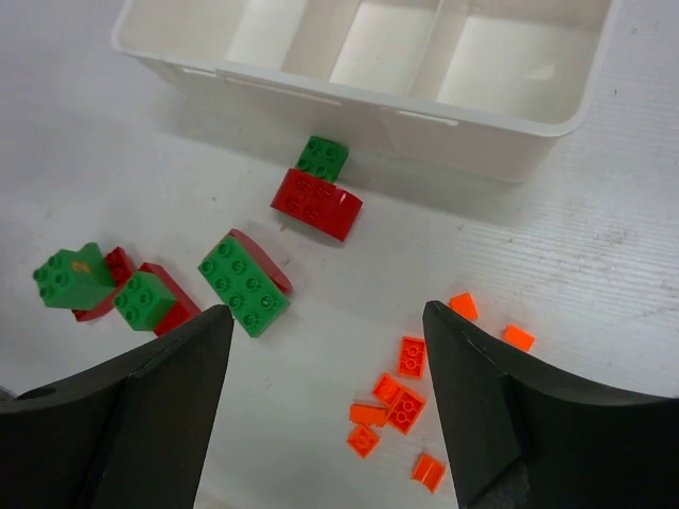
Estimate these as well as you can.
Prompt: So in this frame, is the gripper off to the left or the right of the green brick at (x=256, y=301)?
Response: right

Prompt: Taking the green brick at (x=256, y=301) as the fixed target, in which direction, right or left, must the green lego at (x=74, y=280) travel within the frame?
Response: right

Prompt: Is advancing the gripper 6 centimetres enough to take its fingertips past the green lego at (x=74, y=280)? (Y/N)
Response: N

